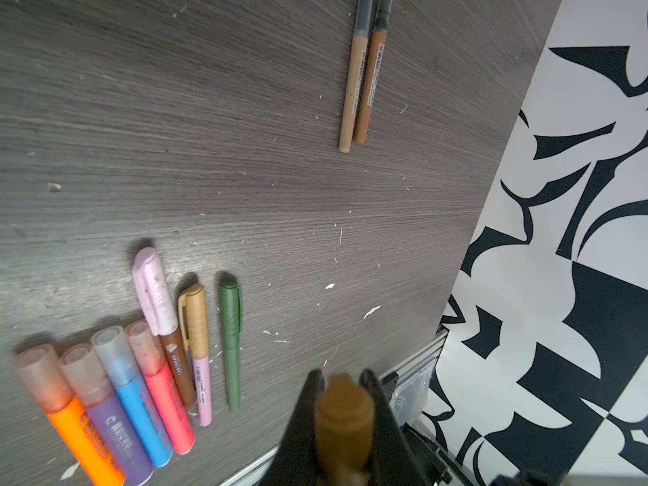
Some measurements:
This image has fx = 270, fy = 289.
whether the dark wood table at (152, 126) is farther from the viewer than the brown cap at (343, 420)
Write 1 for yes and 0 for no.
1
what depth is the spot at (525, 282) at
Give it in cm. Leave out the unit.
53
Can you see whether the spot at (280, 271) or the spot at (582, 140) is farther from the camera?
spot at (582, 140)
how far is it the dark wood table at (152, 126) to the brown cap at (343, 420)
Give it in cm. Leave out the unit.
17
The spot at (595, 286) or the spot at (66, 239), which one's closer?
spot at (66, 239)
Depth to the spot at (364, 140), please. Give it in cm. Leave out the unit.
24
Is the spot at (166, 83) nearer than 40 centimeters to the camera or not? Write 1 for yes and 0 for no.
1
